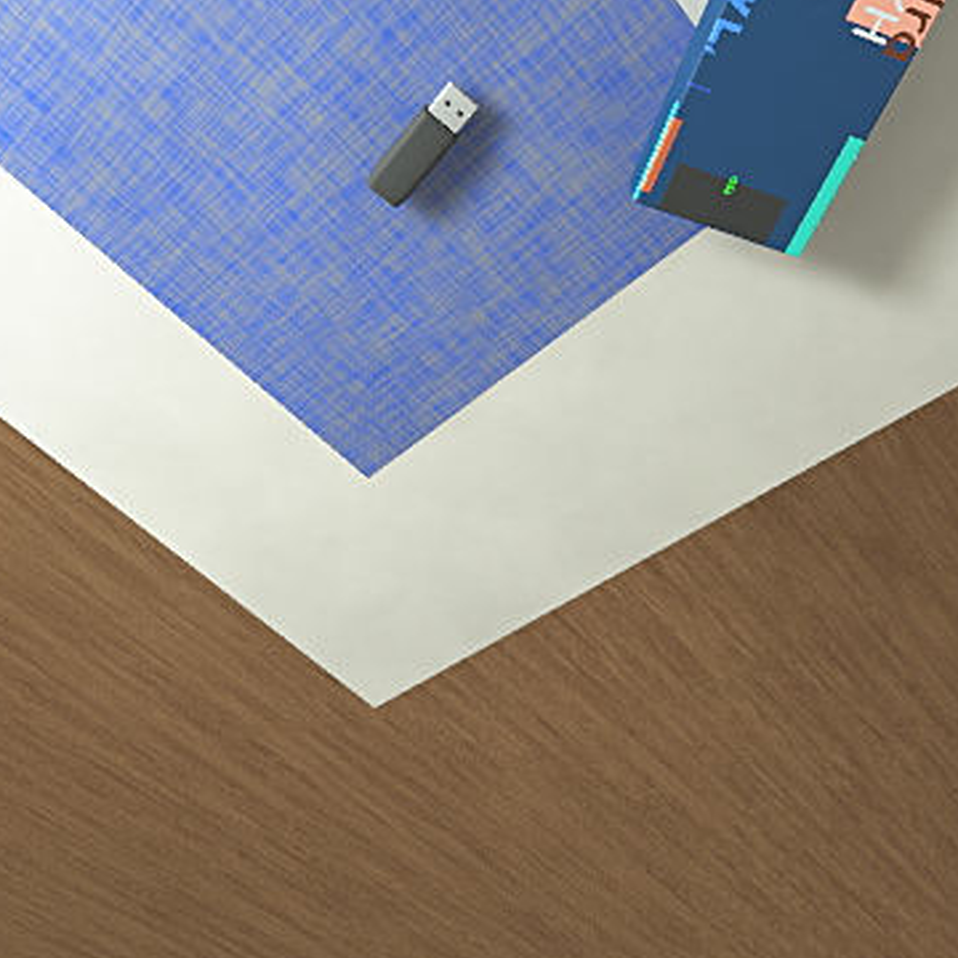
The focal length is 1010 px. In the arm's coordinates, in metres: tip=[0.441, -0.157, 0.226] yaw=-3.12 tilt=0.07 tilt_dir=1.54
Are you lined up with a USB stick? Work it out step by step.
USB stick: pixel (421, 145)
Where the gripper would land: (496, 31)
Offset right in the image ≈ -0.025 m
Offset up in the image ≈ -0.034 m
Image right, in the arm's axes = (cos(yaw), sin(yaw)) = (cos(-3.12), sin(-3.12)) = (-1.000, -0.022)
Image up, in the arm's axes = (-sin(yaw), cos(yaw)) = (0.022, -1.000)
Move = offset right · image right + offset up · image up = -0.025 · (-1.000, -0.022) + (-0.034) · (0.022, -1.000) = (0.024, 0.035) m
New position = tip + move = (0.441, -0.157) + (0.024, 0.035) = (0.465, -0.122) m
Length of the move = √(0.024² + 0.035²) = 0.042 m
Lined up (within 0.02 m)? 0.042 ≥ 0.02, so no
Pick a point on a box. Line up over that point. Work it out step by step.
Box: pixel (810, 30)
Where the gripper would land: (496, 31)
Offset right in the image ≈ 0.096 m
Offset up in the image ≈ 0.006 m
Image right, in the arm's axes = (cos(yaw), sin(yaw)) = (cos(-3.12), sin(-3.12)) = (-1.000, -0.022)
Image up, in the arm's axes = (-sin(yaw), cos(yaw)) = (0.022, -1.000)
Move = offset right · image right + offset up · image up = 0.096 · (-1.000, -0.022) + 0.006 · (0.022, -1.000) = (-0.096, -0.008) m
New position = tip + move = (0.441, -0.157) + (-0.096, -0.008) = (0.345, -0.165) m
Length of the move = √((-0.096)² + (-0.008)²) = 0.096 m
Already lined up (within 0.02 m)? 0.096 ≥ 0.02, so no
